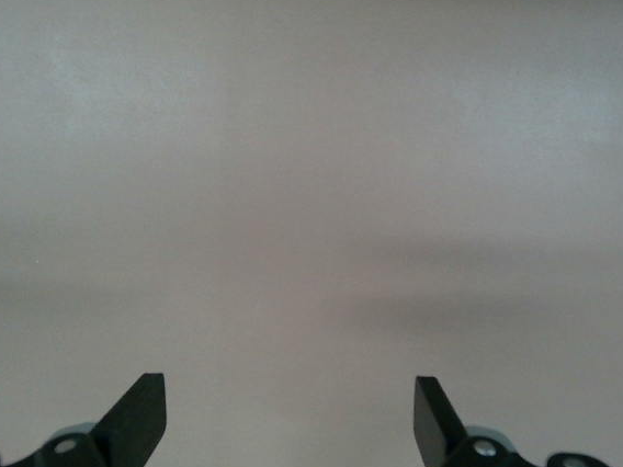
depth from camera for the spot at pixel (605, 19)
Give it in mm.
505 millimeters
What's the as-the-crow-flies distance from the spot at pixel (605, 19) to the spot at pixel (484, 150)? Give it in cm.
21.4 centimeters
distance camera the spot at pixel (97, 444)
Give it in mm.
114 millimeters
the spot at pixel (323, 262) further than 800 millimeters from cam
no
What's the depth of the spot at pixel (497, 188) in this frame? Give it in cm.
54.2 centimeters
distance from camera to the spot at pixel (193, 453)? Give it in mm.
599 millimeters
